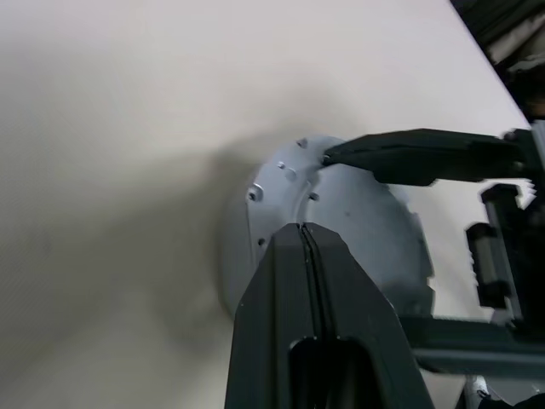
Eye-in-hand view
Query: Give me the depth of the spot at (508, 291).
Result: 12.1cm
Query: Find the depth of the spot at (209, 248).
Result: 12.6cm
Query: depth of the spot at (303, 284)
Result: 6.6cm
Query: How far would I have to move to get from the spot at (209, 248) to the spot at (59, 346) in a straight line?
Result: 5.5cm
Query: From the camera, how far is the spot at (543, 190)?
Result: 12.2cm
Query: Distance of the spot at (59, 346) from the lens?
Result: 8.9cm
Query: depth from camera for the spot at (274, 171)
Result: 12.6cm
Query: Let me know the depth of the spot at (519, 142).
Result: 13.5cm
